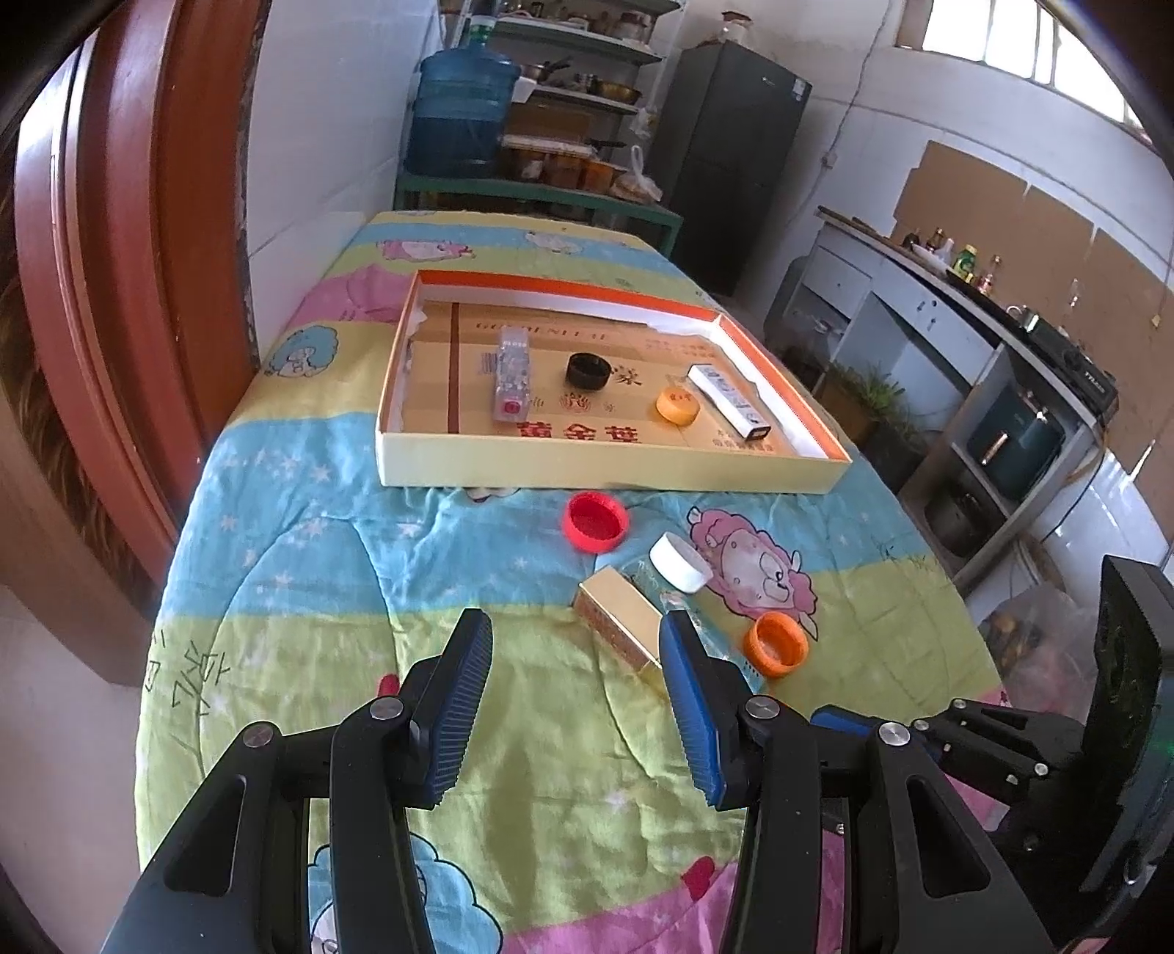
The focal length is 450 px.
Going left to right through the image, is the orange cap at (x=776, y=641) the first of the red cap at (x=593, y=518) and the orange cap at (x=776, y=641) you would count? no
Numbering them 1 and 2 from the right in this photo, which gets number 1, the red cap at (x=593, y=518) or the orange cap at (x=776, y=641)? the orange cap
